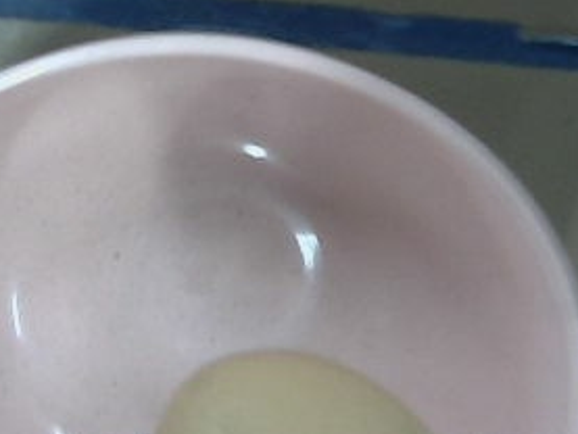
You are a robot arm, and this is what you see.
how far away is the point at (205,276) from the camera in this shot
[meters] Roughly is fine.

0.24

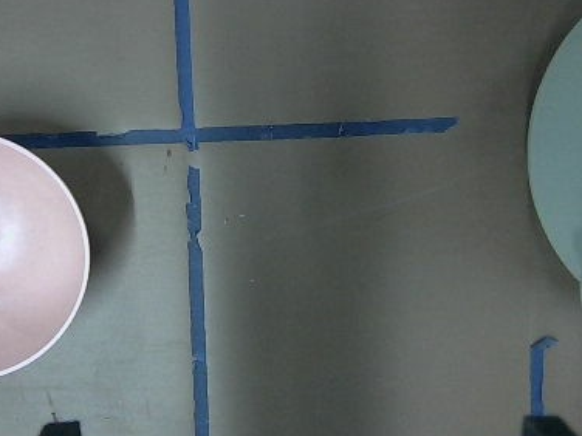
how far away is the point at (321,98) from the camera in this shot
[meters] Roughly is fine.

0.49

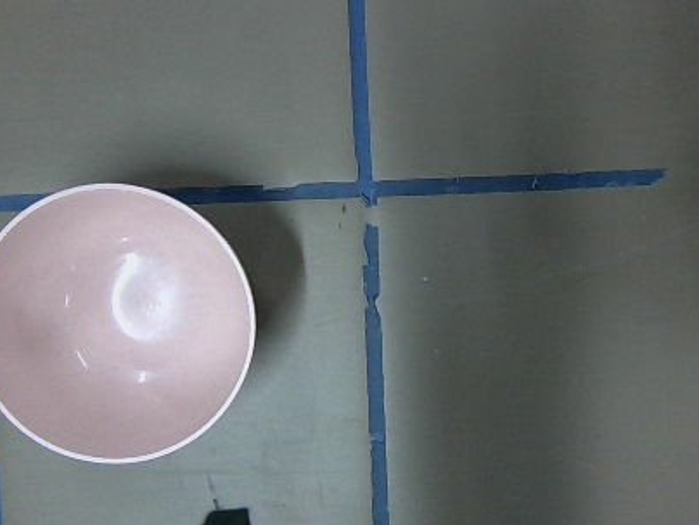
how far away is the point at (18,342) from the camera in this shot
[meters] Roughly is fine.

0.46

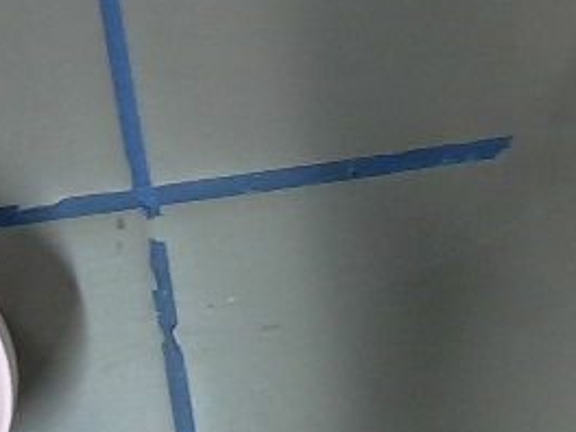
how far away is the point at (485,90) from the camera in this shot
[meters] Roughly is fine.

0.50

